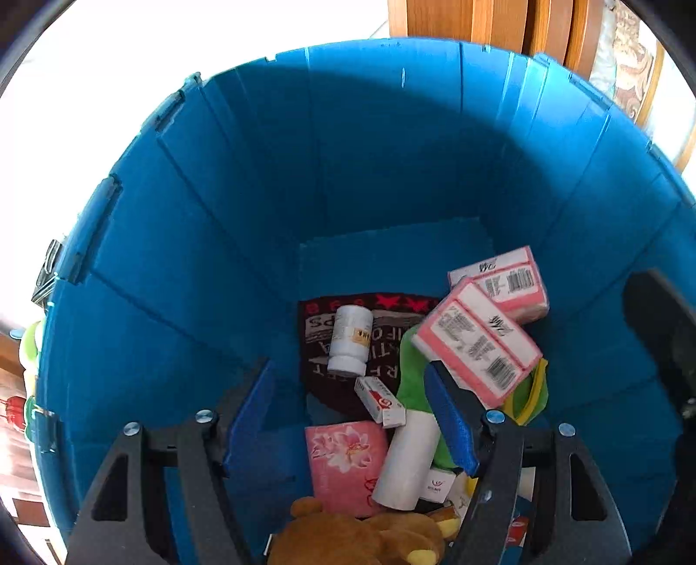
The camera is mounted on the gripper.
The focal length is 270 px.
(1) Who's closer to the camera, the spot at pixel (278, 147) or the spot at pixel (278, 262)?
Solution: spot at pixel (278, 147)
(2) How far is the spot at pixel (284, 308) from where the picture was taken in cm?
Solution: 33.5
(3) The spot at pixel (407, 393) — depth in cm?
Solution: 28.0
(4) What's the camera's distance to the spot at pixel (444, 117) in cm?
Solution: 24.9
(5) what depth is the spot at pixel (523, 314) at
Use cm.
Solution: 24.9
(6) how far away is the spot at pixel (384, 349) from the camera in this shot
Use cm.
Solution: 32.8
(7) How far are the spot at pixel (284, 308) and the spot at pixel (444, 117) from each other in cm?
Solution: 31.1
